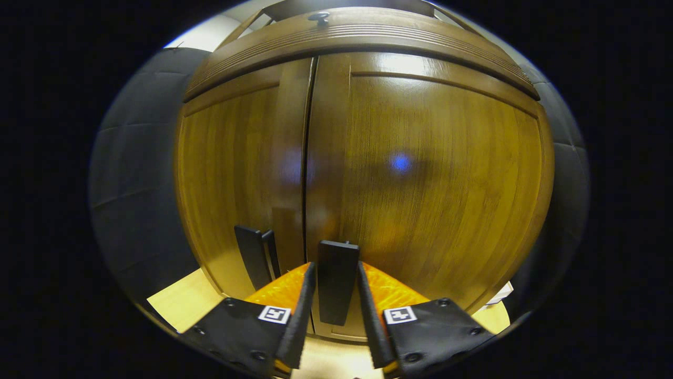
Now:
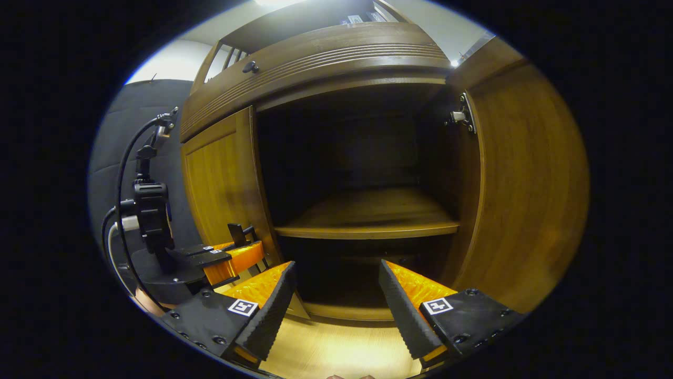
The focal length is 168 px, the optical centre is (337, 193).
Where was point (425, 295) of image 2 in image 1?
on the gripper
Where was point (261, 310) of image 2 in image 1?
on the gripper
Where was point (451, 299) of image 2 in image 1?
on the gripper
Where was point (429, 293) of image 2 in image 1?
on the gripper
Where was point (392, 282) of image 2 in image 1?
on the gripper
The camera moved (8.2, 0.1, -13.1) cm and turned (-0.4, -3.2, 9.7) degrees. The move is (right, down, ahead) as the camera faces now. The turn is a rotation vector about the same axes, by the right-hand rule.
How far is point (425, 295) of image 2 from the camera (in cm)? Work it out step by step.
Match in image 1: it moves with the camera, so can't triangulate
Depth by eye ≈ 8.0 cm
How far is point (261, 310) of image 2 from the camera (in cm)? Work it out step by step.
Match in image 1: it moves with the camera, so can't triangulate
Depth by eye ≈ 6.5 cm
